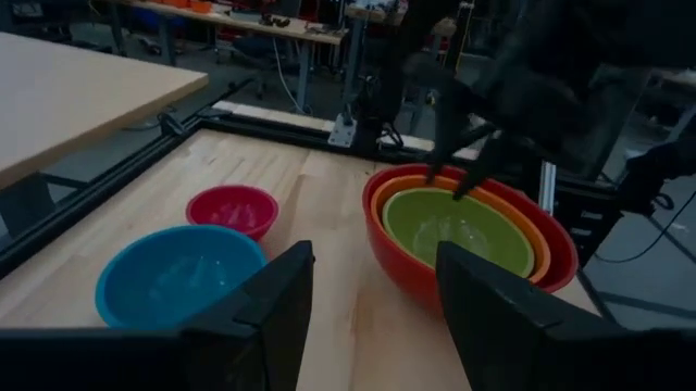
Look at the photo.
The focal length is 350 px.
Prompt: The orange bowl at [544, 241], left of the hand or right of it?
Response: right

Prompt: what depth is the orange bowl at [544, 241] at
In m, please. No need to be exact. Digits only.
Response: 0.43

